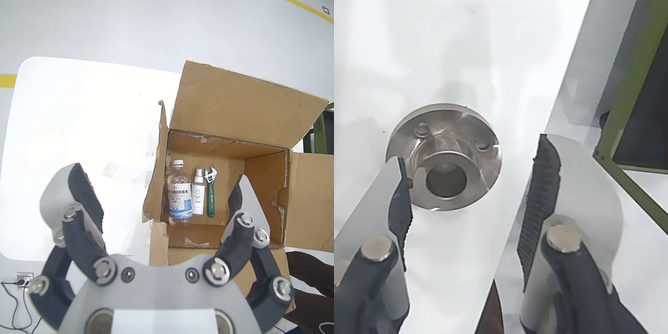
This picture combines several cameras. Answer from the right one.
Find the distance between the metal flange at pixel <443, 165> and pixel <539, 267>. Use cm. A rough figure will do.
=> Estimated: 8 centimeters.
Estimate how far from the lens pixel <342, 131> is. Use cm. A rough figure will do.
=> That's 15 centimeters.
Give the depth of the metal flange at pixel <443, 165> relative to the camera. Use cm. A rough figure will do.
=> 15 centimeters from the camera.
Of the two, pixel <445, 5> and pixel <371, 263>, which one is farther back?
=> Pixel <445, 5> is deeper.
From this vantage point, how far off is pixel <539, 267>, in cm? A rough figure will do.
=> That's 9 centimeters.
